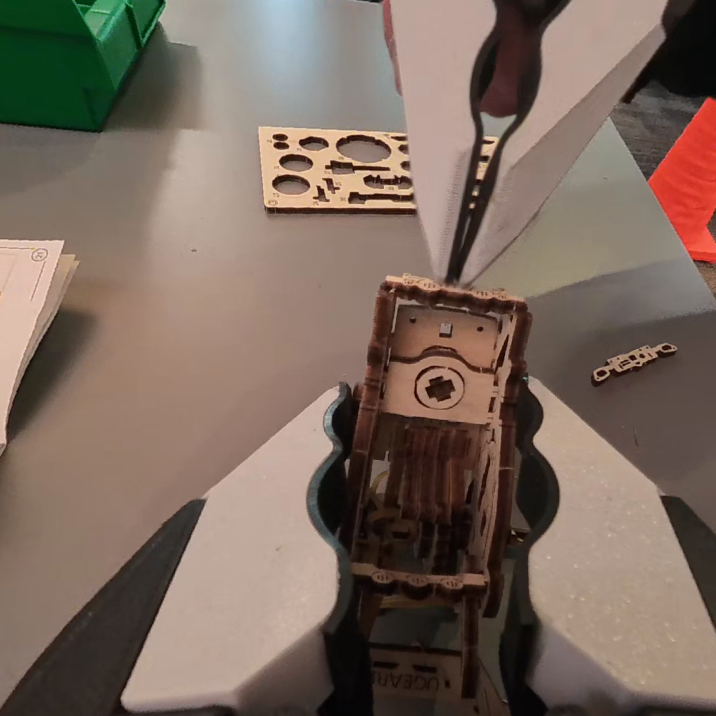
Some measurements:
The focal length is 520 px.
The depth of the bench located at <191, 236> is 0.298 metres.
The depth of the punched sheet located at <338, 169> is 0.354 metres.
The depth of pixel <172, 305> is 0.260 metres.
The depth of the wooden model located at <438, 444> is 0.138 metres.
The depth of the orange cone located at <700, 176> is 1.408 metres.
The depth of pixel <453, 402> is 0.132 metres.
